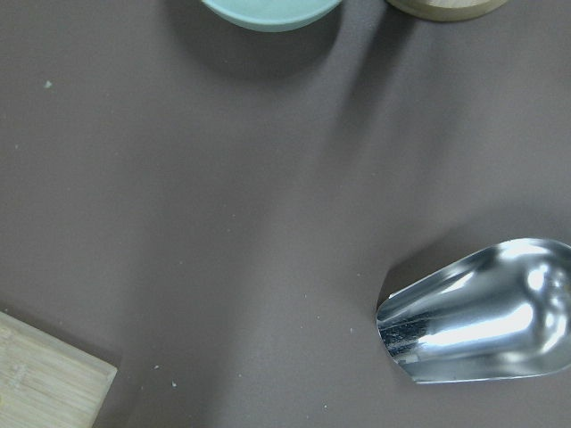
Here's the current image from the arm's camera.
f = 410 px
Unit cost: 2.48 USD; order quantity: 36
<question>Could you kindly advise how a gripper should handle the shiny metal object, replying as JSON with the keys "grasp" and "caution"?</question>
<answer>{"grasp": "Close gently on the side walls or rim and lift slowly", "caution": "The smooth metal may slip and its reflections may confuse the camera"}</answer>
<question>Could you tell me how far apart the shiny scoop at (482, 312) and the spot at pixel (492, 37) really are?</question>
<answer>about 0.20 m</answer>
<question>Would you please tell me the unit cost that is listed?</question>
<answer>The unit cost is 2.48 USD.</answer>
<question>Does the gap between the lens and the shiny scoop at (482, 312) exceed 0.2 m? Answer yes or no.</question>
<answer>yes</answer>
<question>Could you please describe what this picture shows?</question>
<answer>A shiny metal scoop lies on a dark grey-brown surface, with parts of a pale turquoise object, a round beige object and a light wooden board visible at the edges.</answer>
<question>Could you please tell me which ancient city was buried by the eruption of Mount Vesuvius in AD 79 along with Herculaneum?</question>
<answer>Pompeii</answer>
<question>Quick one: depth of the spot at pixel (530, 199)?</question>
<answer>about 0.31 m</answer>
